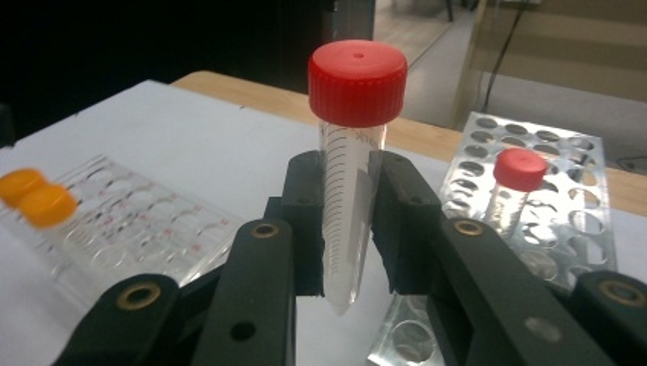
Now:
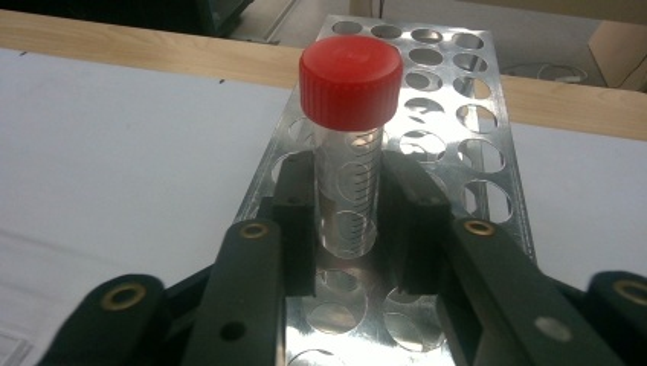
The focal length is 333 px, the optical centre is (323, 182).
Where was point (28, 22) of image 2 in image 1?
[237, 84]
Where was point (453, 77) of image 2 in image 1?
[567, 168]
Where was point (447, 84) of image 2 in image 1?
[562, 172]
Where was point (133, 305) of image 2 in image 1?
on the gripper
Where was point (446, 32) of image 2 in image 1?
[563, 135]
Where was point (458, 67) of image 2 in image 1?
[571, 162]
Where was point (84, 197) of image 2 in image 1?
hidden
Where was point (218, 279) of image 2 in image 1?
on the gripper
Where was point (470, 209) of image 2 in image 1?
[573, 253]
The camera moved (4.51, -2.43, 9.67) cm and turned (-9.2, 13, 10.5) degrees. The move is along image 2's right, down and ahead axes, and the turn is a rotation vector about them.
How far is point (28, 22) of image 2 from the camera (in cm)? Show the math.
Same point in image 1: (237, 84)
Lens distortion: small
Without the rotation = (237, 84) rotated by (9.2, -13, -10.5) degrees = (116, 37)
Shift in x = 116 − 28 = 88 px
Pixels from centre = 116 − 323 = -207 px
Depth = (focal length × move right − pixels from centre × move ahead) ÷ shift = (333 × 4.51 − (-207) × 9.67) ÷ 88 = (1501.83 − (-2001.69)) ÷ 88 = 3503.52 ÷ 88 = 39.8 cm
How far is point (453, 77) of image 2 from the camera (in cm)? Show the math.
Same point in image 1: (567, 168)
Lens distortion: small
Without the rotation = (567, 168) rotated by (9.2, -13, -10.5) degrees = (461, 85)
Shift in x = 461 − 453 = 8 px, too small to triangulate
Depth ≈ 16.9 cm
